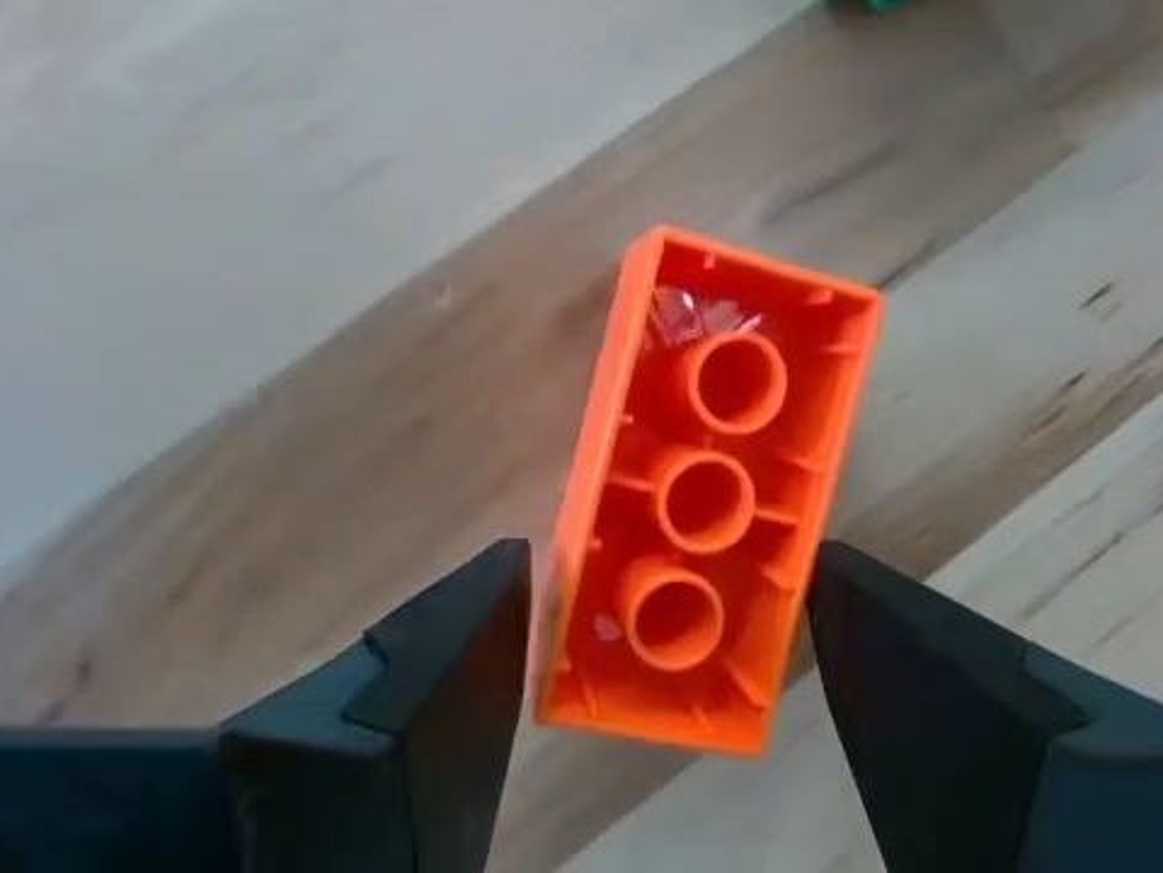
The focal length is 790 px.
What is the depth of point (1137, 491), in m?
0.141
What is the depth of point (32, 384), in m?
0.110
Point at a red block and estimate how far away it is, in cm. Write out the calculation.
Location: (708, 486)
Edges: (633, 737), (761, 257)
Size in pixels = sqrt((761 - 633)^2 + (737 - 257)^2) = 497 px
Actual size: about 6.3 cm
Distance = focal length * actual size / size in pixels = 790 * 6.3 / 497 = 10.0 cm
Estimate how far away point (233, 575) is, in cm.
11.8
